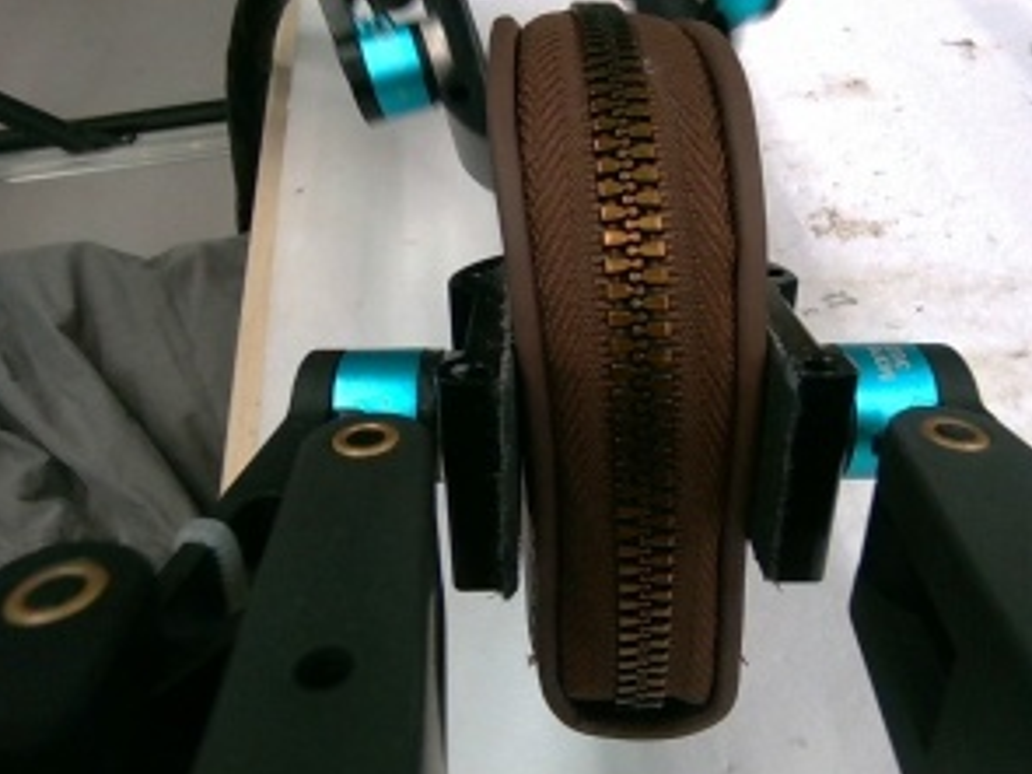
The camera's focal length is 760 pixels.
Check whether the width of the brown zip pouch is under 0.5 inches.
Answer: no
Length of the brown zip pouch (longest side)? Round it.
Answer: approximately 4 inches
